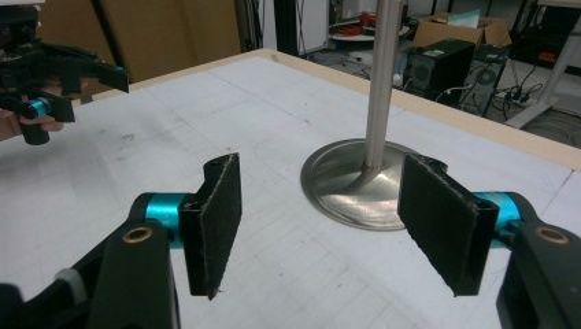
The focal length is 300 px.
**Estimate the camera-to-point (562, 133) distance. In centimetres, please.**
149.0 centimeters.

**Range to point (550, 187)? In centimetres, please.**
28.8 centimeters.

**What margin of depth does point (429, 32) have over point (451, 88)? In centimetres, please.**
78.1 centimeters.

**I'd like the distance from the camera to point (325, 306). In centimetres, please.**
20.8 centimeters.

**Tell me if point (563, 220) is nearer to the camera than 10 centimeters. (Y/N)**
N.

